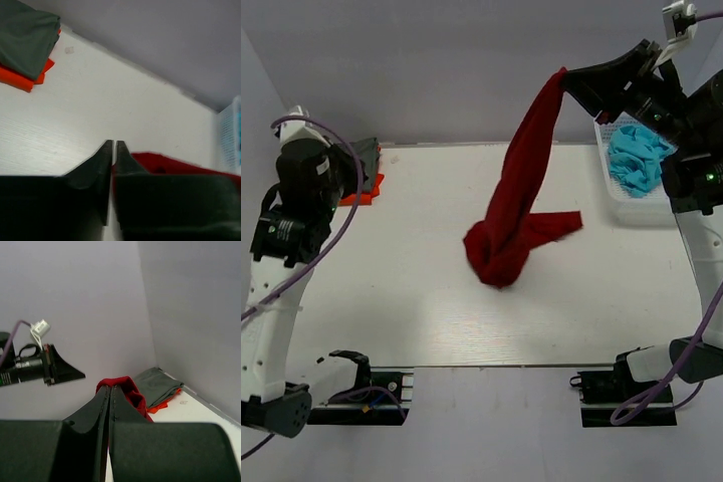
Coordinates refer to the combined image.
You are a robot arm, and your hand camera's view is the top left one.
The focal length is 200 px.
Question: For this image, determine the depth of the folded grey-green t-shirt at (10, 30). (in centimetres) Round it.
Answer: 45 cm

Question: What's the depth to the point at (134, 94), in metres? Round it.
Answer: 0.66 m

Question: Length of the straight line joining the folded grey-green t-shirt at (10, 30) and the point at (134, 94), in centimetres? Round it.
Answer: 38 cm

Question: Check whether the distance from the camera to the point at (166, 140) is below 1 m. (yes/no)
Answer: Yes

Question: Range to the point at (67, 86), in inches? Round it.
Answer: 22 in

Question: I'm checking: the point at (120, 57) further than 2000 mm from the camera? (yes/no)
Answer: No

